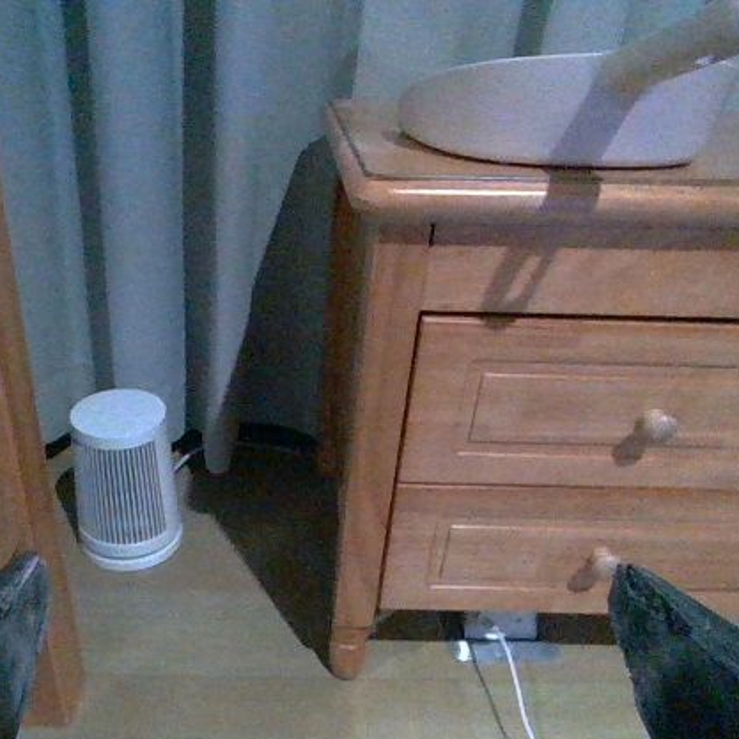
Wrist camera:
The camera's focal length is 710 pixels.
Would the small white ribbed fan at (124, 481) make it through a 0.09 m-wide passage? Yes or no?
No.
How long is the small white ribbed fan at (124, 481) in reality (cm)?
22.1 cm.
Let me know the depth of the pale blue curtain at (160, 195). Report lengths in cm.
76.3 cm.
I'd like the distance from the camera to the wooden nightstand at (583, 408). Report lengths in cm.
51.7 cm.
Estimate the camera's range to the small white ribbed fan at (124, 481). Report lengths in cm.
81.1 cm.
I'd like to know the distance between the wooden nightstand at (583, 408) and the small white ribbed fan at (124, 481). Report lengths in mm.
497 mm.
